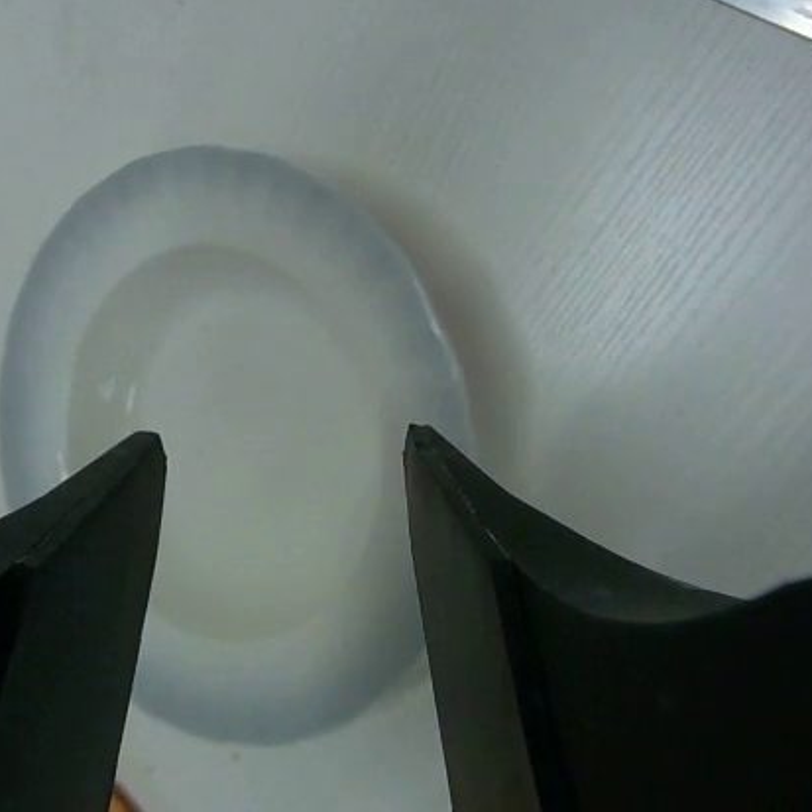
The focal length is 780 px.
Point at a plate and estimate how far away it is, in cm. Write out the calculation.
Position in the image: (217, 305)
Edge pixels: (91, 190), (396, 685)
Apparent size = sqrt((396 - 91)**2 + (685 - 190)**2) = 581 px
Actual size ~ 20.9 cm
Depth = focal length * actual size / apparent size = 780 * 20.9 / 581 = 28.1 cm
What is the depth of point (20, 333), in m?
0.324
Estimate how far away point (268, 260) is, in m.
0.265
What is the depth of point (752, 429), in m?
0.194
